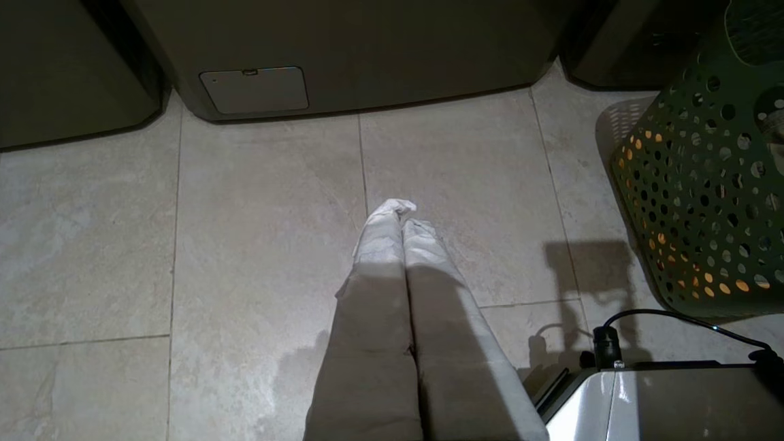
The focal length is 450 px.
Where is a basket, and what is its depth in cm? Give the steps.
Pixel: (706, 205)
Edge pixels: (698, 51), (698, 318)
Apparent size = 318 - 51 = 267 px
Physical size ≈ 36.5 cm
Depth = focal length · physical size / apparent size = 450 · 36.5 / 267 = 61.5 cm
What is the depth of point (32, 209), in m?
0.744
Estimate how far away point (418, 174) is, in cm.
76.5
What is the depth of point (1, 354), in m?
0.695
